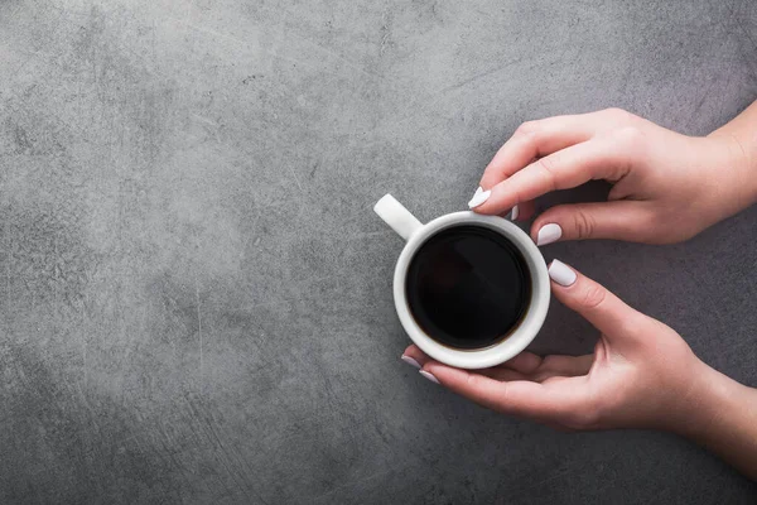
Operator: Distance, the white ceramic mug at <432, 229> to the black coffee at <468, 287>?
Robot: 52 millimeters
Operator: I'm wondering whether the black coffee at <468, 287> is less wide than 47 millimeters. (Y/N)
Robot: N
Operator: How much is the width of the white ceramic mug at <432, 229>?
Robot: 81 millimeters
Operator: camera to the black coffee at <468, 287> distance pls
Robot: 416 millimeters
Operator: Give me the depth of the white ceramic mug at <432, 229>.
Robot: 381 millimeters
